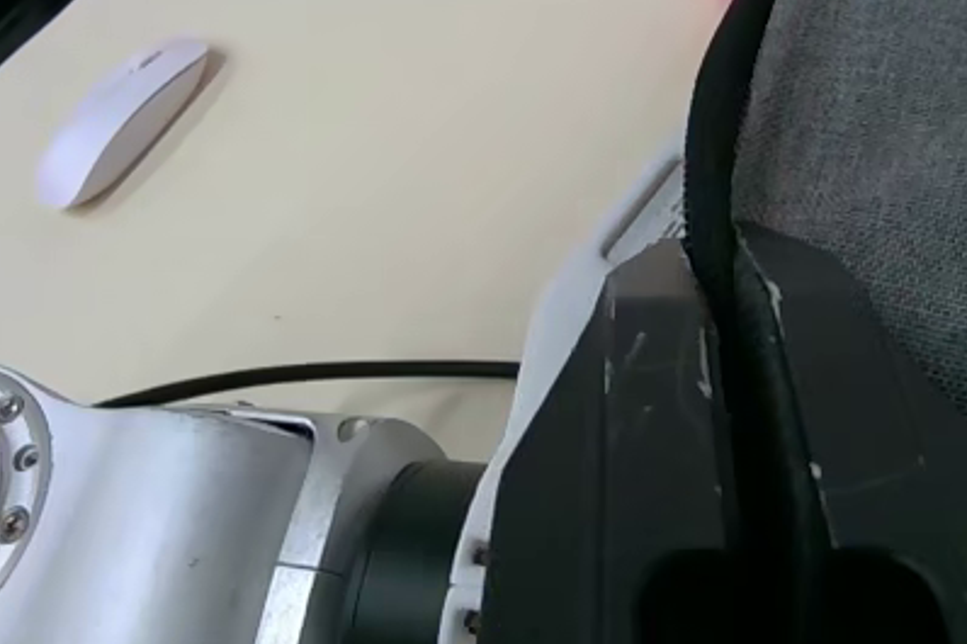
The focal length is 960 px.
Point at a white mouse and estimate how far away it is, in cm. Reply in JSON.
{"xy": [122, 115], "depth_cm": 46.7}
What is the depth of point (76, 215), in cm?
45.4
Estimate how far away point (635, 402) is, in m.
0.07
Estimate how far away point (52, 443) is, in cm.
17.4
